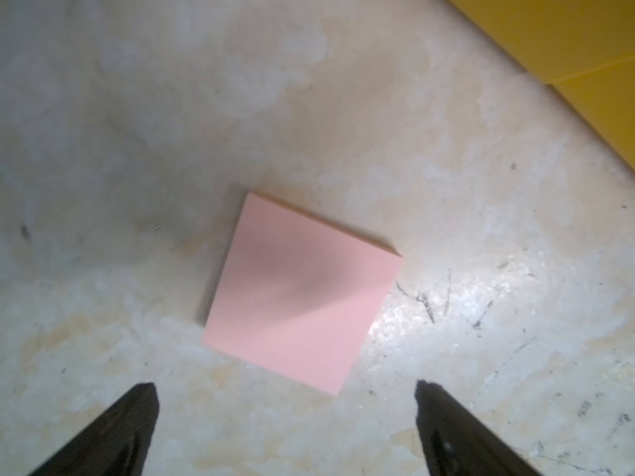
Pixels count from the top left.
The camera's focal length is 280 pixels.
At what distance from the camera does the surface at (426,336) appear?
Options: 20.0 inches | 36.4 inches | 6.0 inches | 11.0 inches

6.0 inches

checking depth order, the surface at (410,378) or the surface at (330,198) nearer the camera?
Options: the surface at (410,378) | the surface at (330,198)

the surface at (330,198)

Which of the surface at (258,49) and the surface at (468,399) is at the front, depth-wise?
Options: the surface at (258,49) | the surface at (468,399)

the surface at (258,49)

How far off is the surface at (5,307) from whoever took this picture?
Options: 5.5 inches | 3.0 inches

5.5 inches

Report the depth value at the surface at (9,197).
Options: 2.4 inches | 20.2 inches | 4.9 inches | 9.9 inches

4.9 inches

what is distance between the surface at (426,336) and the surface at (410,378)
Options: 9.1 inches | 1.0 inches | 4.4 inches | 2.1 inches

1.0 inches

